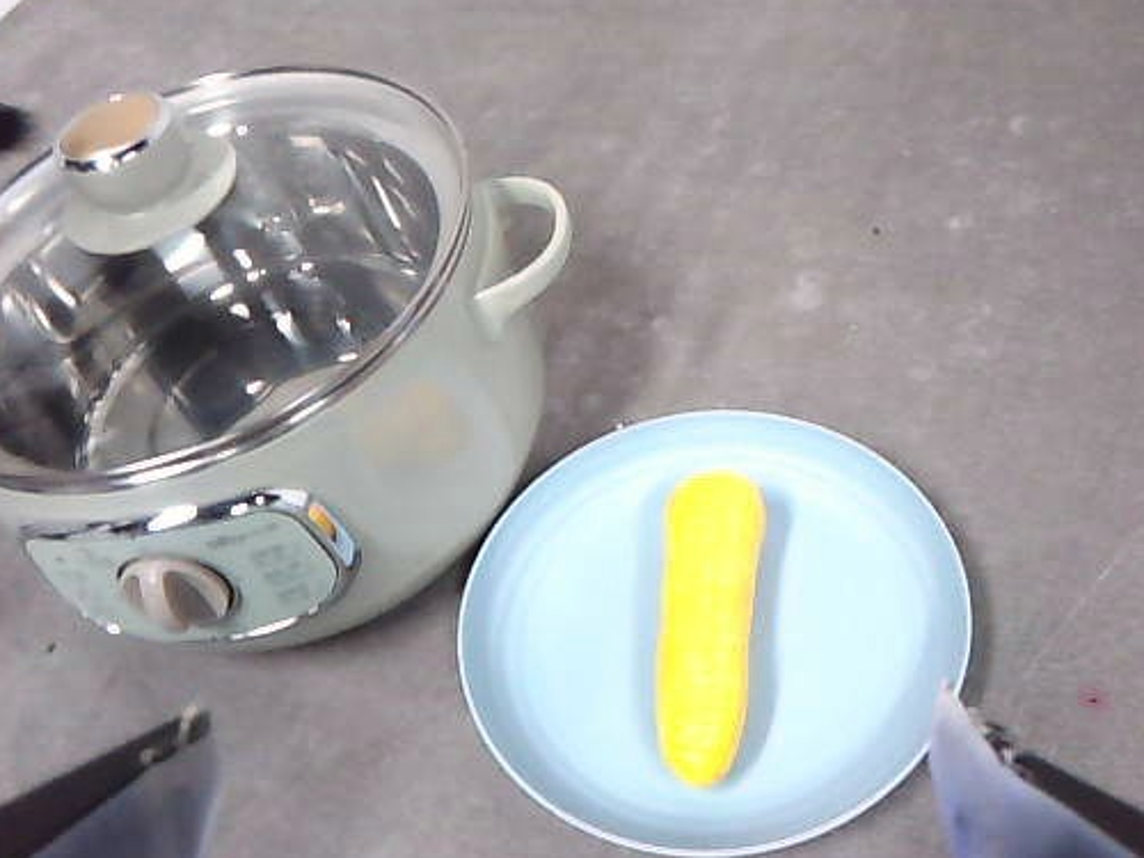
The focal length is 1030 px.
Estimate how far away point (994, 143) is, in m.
0.56
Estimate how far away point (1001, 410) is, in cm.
45.8
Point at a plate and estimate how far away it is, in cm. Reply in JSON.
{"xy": [863, 566], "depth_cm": 42.3}
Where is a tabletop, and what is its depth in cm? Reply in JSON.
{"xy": [1115, 245], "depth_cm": 49.8}
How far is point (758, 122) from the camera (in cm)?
60.7
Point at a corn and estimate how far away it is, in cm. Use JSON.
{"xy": [710, 623], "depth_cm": 38.5}
